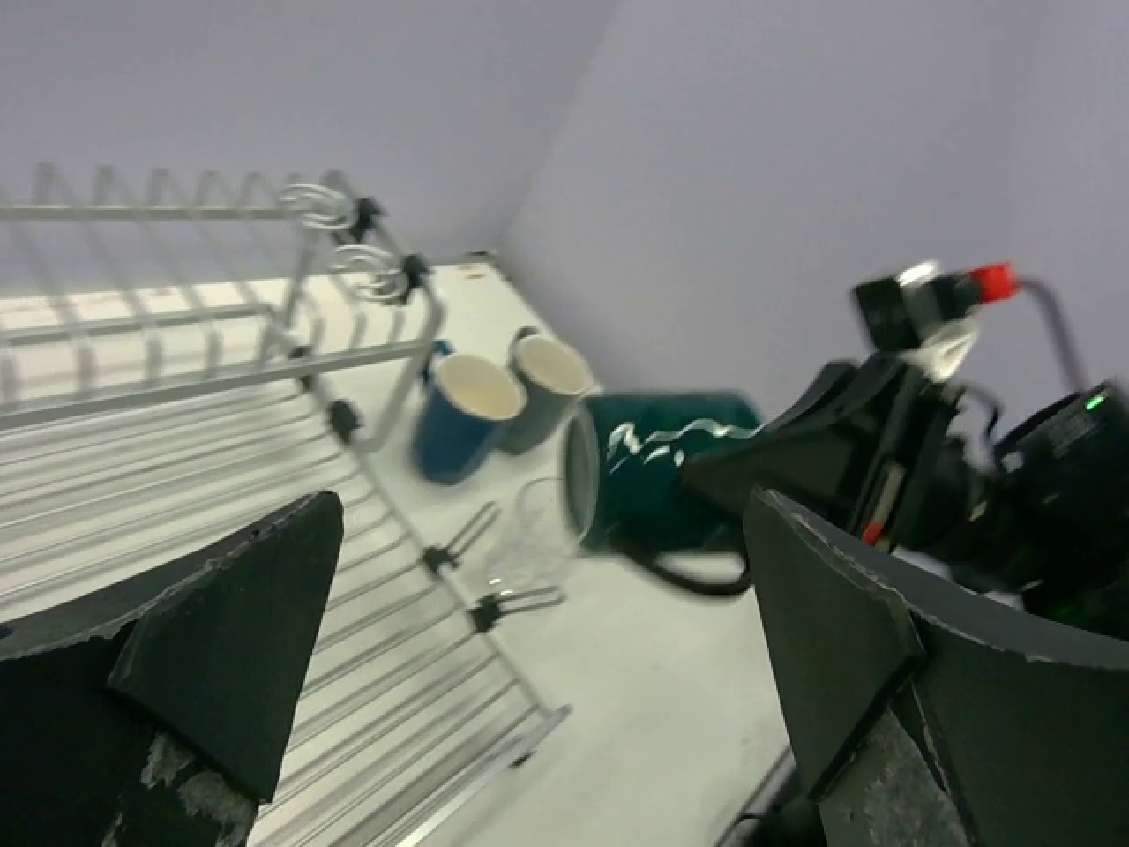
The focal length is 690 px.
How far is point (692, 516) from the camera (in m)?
0.326
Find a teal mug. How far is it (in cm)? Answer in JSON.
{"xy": [628, 442], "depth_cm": 32.2}
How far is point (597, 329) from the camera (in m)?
0.967
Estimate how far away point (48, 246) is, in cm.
61.2
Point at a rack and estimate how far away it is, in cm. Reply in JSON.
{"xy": [131, 424], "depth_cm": 55.7}
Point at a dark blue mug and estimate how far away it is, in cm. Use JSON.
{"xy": [477, 397], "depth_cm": 62.3}
